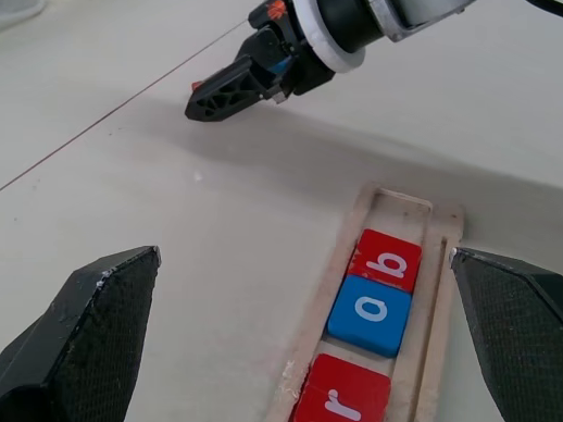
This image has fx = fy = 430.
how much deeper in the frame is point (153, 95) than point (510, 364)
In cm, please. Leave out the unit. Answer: 23.6
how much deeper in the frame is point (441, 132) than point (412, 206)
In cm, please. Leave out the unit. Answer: 5.9
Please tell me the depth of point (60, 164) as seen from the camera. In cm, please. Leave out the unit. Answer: 25.1
